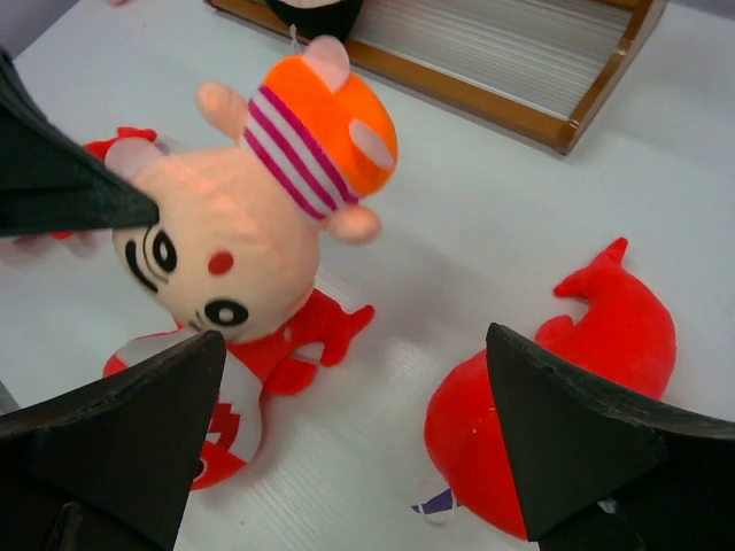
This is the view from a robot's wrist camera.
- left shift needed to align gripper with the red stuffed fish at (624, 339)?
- no
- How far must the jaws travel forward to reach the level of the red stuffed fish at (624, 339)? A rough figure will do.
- The red stuffed fish at (624, 339): 7 centimeters.
